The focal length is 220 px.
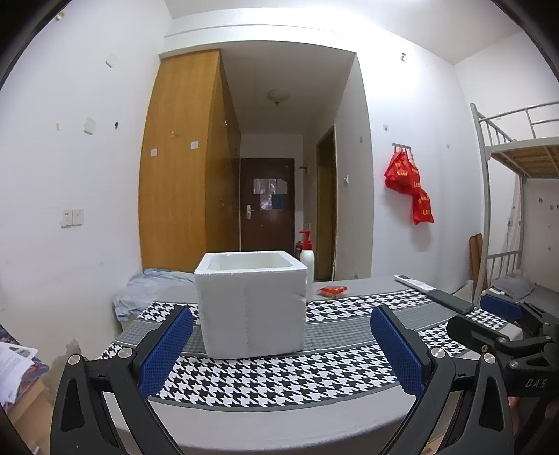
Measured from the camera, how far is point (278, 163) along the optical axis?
398.7 centimetres

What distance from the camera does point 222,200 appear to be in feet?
7.38

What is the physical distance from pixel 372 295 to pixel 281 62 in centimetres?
228.1

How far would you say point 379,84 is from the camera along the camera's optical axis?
137.8 cm

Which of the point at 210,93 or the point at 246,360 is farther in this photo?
the point at 210,93

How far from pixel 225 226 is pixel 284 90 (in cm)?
189.4

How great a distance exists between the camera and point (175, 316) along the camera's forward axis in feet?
0.30

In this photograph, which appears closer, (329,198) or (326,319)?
(326,319)

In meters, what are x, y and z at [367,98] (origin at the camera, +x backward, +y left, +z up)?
(-1.393, -0.721, 1.215)

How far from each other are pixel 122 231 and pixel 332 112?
250.6cm

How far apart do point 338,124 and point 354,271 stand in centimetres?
160.4

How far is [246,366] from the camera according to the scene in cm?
31.6

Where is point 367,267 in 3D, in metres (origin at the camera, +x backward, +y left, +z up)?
(-1.663, -0.707, -0.193)

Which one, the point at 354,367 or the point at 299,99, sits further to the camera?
the point at 299,99

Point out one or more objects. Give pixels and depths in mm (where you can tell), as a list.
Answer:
- bunk bed (516, 195)
- white foam box (251, 308): 325 mm
- small red soft packet (332, 291): 619 mm
- houndstooth table cloth (279, 377): 291 mm

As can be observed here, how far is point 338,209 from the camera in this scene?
2.30m

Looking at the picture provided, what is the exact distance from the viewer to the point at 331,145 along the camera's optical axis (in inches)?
98.41

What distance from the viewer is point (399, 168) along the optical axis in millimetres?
1401
